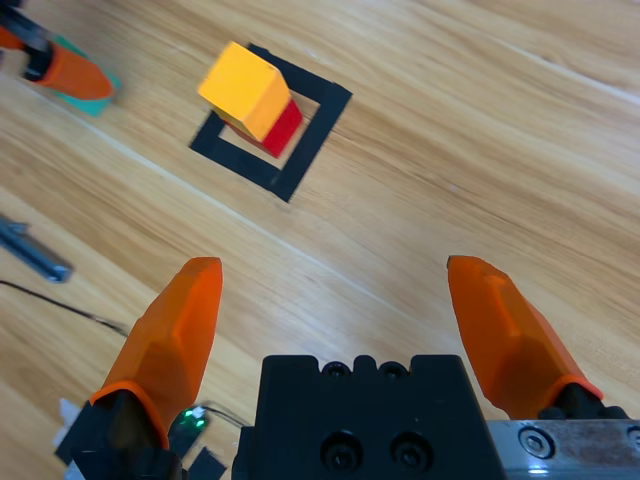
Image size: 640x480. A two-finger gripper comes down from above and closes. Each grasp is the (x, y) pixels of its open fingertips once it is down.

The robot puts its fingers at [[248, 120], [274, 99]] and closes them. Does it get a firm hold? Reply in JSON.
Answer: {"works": false, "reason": "too_narrow"}

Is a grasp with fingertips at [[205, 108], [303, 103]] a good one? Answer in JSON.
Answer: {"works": true}

